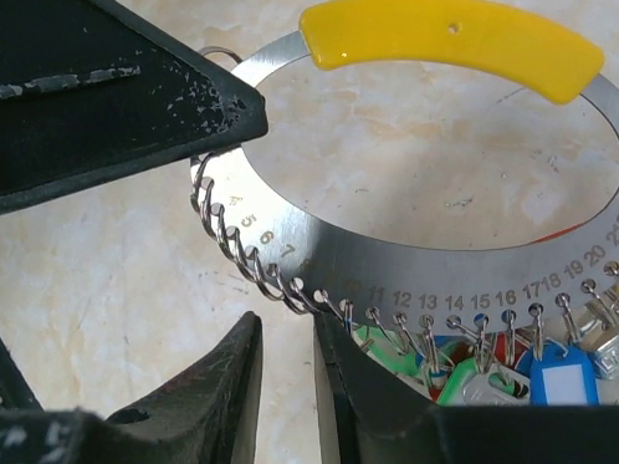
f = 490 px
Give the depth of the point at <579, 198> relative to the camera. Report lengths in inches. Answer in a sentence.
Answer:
From the viewpoint of this photo, the point at <579, 198> is 7.6 in away.
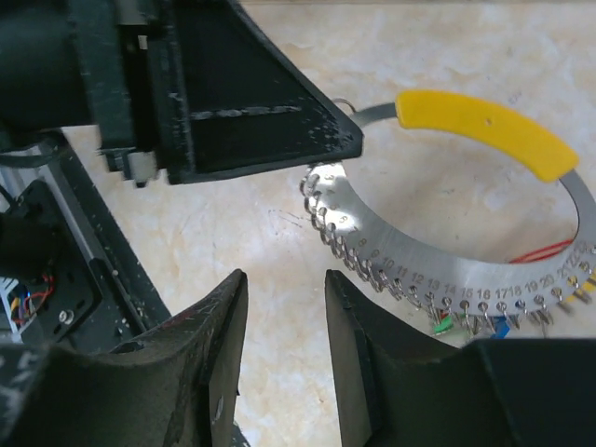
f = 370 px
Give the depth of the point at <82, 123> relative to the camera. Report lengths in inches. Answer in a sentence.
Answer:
From the viewpoint of this photo, the point at <82, 123> is 5.0 in away.
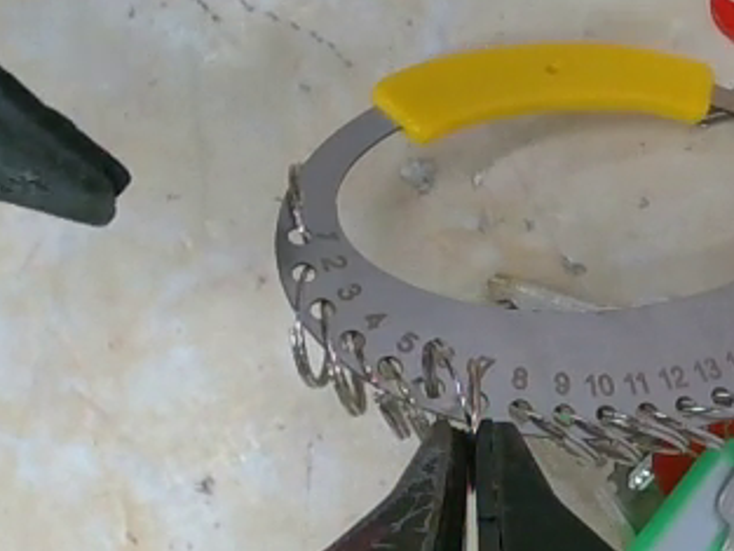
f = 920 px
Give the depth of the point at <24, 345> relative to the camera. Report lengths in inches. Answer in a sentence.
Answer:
From the viewpoint of this photo, the point at <24, 345> is 9.3 in away.
